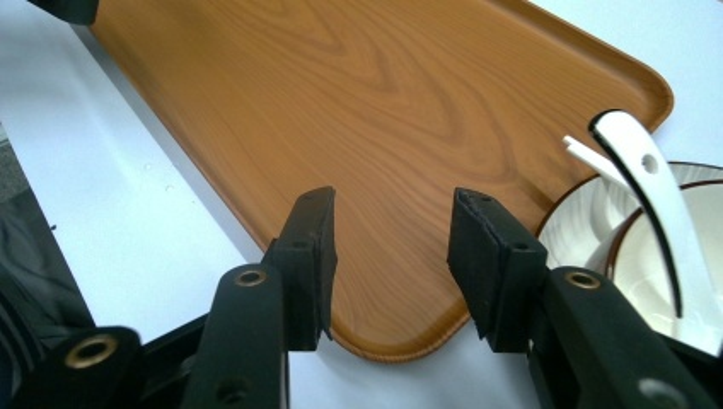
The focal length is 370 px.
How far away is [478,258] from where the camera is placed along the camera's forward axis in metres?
0.086

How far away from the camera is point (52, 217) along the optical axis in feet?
0.633

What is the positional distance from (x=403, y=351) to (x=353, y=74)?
0.178m

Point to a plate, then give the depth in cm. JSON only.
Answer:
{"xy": [578, 230], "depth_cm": 17.3}

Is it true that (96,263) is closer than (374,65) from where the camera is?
Yes

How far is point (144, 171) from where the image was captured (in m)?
0.209

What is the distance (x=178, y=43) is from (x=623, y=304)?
0.979ft

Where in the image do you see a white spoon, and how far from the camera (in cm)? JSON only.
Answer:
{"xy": [655, 205], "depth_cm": 11.1}

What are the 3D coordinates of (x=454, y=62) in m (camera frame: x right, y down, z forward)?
(0.065, -0.098, 0.256)

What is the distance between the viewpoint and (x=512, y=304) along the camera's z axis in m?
0.076

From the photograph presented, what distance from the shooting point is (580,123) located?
0.748 ft

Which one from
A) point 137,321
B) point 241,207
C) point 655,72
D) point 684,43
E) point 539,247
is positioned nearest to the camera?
point 539,247

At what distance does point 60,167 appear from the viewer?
0.686 ft

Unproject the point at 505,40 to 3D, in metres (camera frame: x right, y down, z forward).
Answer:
(0.106, -0.121, 0.271)

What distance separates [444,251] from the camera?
0.182 metres

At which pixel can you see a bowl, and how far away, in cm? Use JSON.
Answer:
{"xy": [647, 271], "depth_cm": 12.1}

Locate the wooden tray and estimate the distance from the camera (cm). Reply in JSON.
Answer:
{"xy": [375, 94], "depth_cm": 23.9}

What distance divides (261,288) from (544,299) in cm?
5.3

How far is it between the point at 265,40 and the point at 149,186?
0.443ft

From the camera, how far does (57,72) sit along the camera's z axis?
9.76 inches

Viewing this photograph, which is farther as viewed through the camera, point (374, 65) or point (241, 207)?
point (374, 65)
